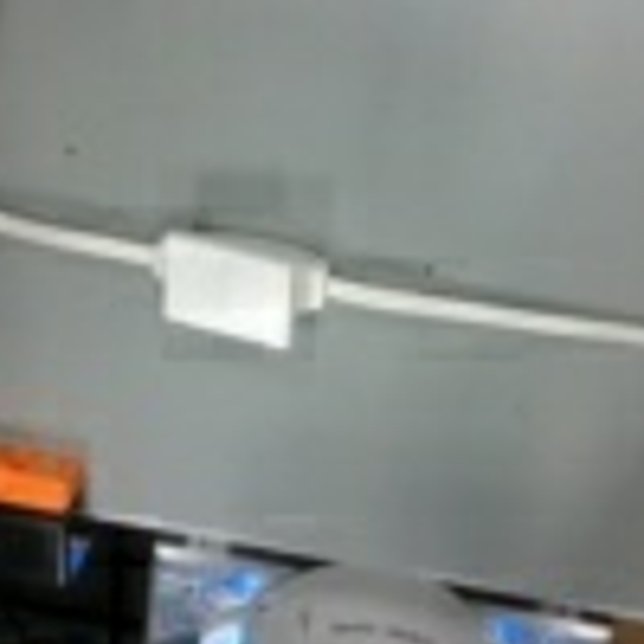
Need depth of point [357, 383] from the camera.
around 35.2 cm
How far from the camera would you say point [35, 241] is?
around 34.6 cm
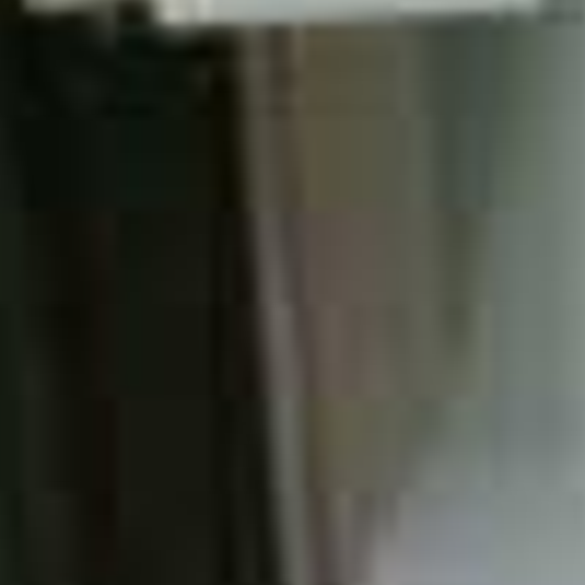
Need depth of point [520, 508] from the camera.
around 29.0 cm
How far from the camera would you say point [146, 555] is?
around 18.0 cm
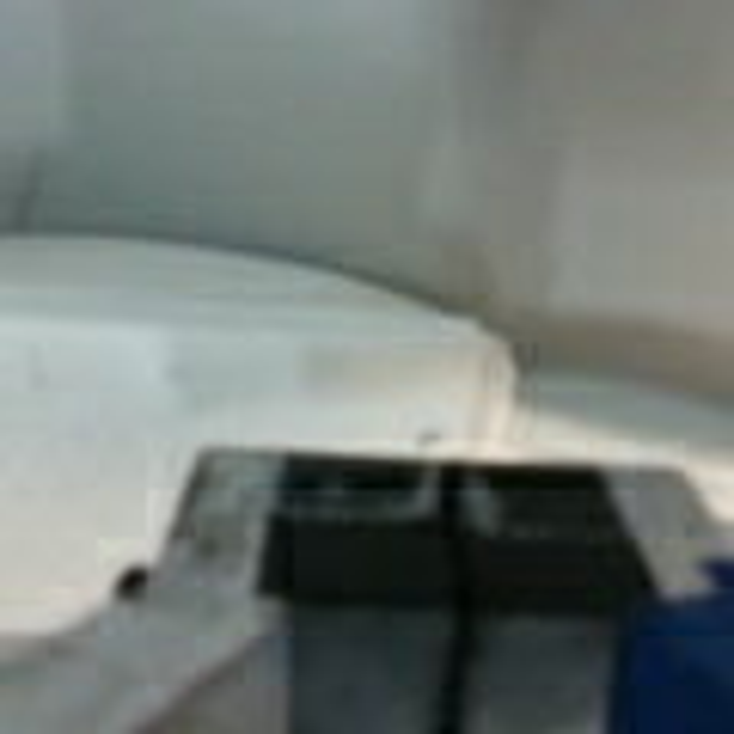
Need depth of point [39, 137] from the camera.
around 8.4 cm
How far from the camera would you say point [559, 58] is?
around 7.7 cm
